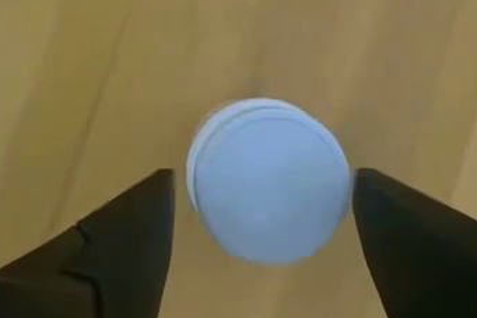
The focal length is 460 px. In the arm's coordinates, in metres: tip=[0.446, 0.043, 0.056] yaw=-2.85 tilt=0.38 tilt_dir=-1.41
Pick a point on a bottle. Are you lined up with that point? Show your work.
Bottle: at (270, 180)
Spot straight below the gripper: (267, 186)
Offset right in the picture ≈ 0.000 m
Offset up in the picture ≈ 0.002 m
Picture right, in the arm's axes = (cos(yaw), sin(yaw)) = (cos(-2.85), sin(-2.85)) = (-0.958, -0.287)
Picture up, in the arm's axes = (-sin(yaw), cos(yaw)) = (0.287, -0.958)
Move = offset right · picture right + offset up · picture up = 0.000 · (-0.958, -0.287) + 0.002 · (0.287, -0.958) = (0.001, -0.002) m
Goal = tip + move = (0.446, 0.043) + (0.001, -0.002) = (0.447, 0.041) m
Length of the move = √(0.001² + (-0.002)²) = 0.002 m
Lined up (within 0.02 m)? 0.002 < 0.02, so yes
